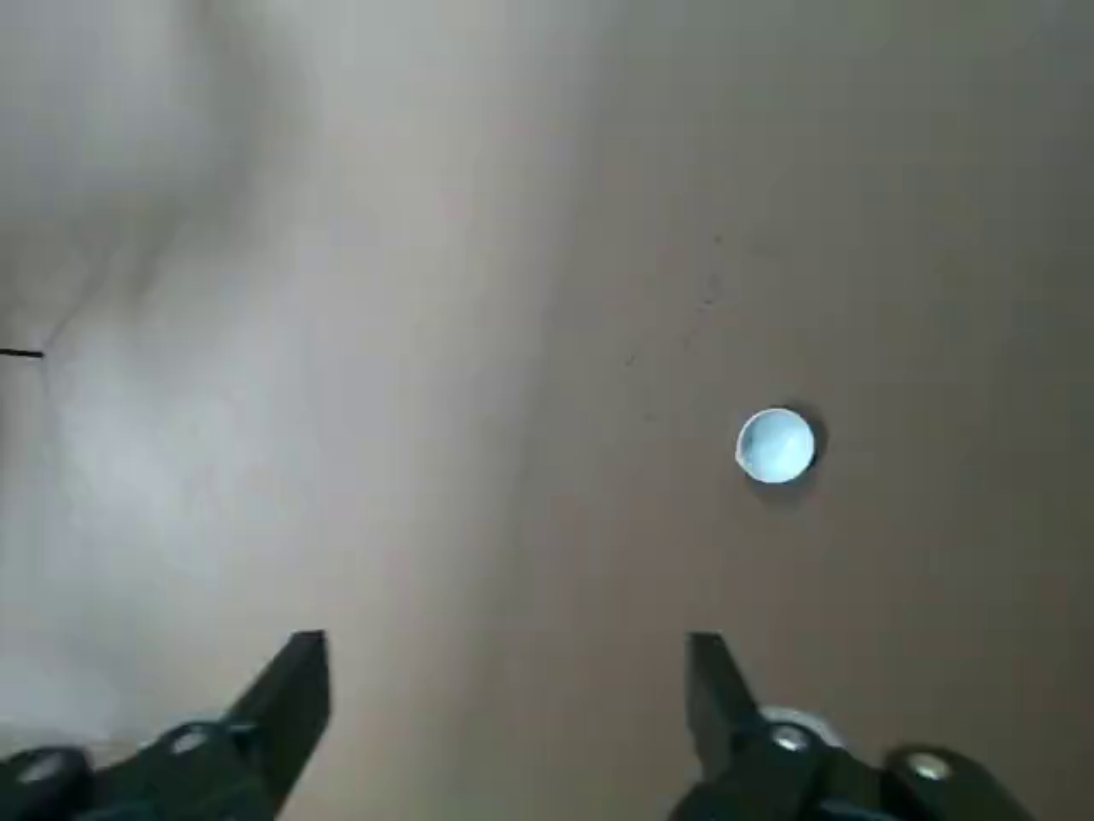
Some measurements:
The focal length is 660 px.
**Question:** Could you tell me whether the crucible would fit into a gap 3.7 cm wide?
**Answer:** nope

